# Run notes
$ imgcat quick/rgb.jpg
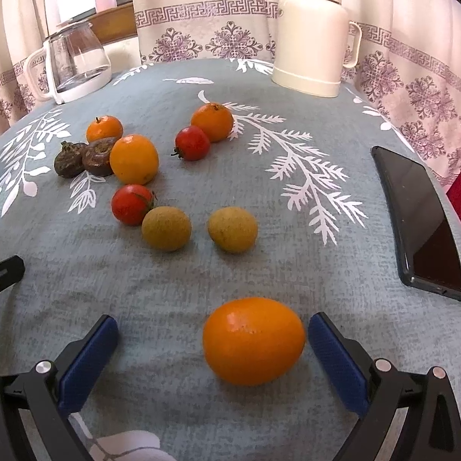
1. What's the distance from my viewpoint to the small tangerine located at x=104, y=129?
From the lens, the small tangerine located at x=104, y=129 is about 0.192 m away.
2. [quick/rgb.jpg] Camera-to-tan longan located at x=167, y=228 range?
The distance between the lens and the tan longan located at x=167, y=228 is 0.124 m.
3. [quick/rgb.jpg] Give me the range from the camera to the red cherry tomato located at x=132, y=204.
Measured from the camera, the red cherry tomato located at x=132, y=204 is 0.136 m away.
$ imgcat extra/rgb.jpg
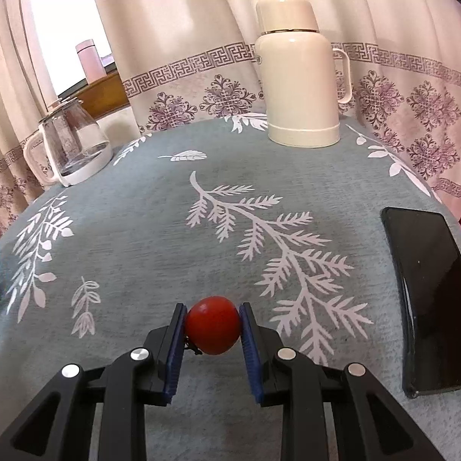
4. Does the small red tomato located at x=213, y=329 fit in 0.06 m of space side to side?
Yep
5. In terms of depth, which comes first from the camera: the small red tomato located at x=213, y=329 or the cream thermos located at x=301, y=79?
Depth-wise, of the small red tomato located at x=213, y=329 and the cream thermos located at x=301, y=79, the nearer is the small red tomato.
